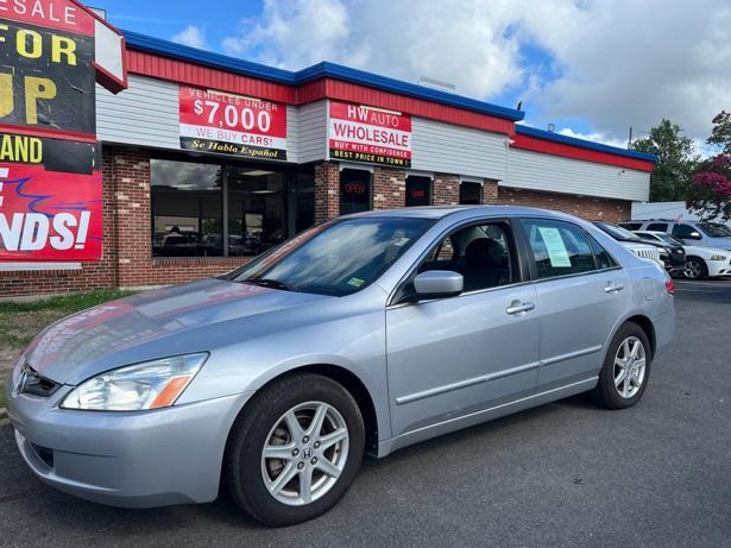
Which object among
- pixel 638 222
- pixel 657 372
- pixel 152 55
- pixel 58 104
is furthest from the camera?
pixel 638 222

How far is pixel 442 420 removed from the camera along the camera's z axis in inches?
136

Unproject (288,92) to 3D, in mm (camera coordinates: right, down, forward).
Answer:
(-1587, -3740, 12210)

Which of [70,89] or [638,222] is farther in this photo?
[638,222]

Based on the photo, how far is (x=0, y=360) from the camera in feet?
19.5

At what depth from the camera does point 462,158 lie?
14765 mm

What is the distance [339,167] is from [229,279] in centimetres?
859

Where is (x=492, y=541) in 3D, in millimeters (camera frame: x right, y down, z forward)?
(601, 1262, 2789)

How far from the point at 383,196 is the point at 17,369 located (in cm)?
1057

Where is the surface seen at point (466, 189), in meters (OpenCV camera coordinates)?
(2.65, -2.21, 15.50)

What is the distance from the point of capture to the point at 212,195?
1218cm

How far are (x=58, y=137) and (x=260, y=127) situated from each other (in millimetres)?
5039

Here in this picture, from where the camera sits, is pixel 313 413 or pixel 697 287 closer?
pixel 313 413

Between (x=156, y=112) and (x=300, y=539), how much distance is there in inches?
370

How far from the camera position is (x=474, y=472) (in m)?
3.53

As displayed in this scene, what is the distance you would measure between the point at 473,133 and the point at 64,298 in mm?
10091

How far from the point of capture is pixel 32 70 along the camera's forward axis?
6.99 m

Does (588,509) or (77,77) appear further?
(77,77)

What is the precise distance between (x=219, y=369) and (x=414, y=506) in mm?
1295

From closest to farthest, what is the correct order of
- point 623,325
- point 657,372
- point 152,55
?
point 623,325
point 657,372
point 152,55

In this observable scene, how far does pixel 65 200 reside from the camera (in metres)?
7.38

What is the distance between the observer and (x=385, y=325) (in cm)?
318

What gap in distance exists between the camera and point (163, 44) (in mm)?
10389
